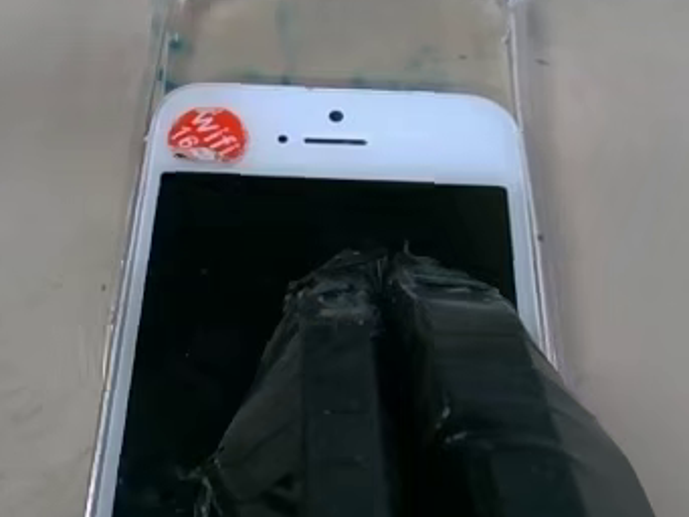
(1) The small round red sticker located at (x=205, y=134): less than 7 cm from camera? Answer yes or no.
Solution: no
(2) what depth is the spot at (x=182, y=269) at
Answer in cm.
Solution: Close to 11.0 cm.
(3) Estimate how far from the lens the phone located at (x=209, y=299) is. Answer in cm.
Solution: The camera is 10.8 cm from the phone located at (x=209, y=299).
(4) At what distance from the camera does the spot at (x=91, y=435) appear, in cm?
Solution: About 10.4 cm from the camera.
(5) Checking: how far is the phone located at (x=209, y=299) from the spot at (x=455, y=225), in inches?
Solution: The distance is about 1.4 in.
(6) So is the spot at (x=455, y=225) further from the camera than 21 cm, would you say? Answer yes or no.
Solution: no
